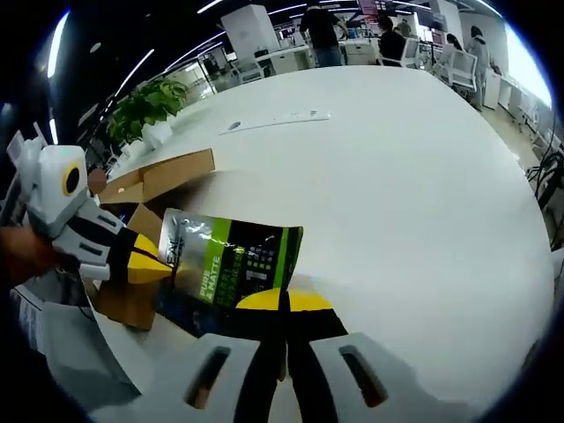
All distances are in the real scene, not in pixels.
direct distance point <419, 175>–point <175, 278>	31 cm.
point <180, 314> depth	14 cm.
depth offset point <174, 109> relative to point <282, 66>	-177 cm.
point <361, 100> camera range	36 cm.
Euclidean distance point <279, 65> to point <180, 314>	328 cm.
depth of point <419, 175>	19 cm.
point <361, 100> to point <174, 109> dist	70 cm.
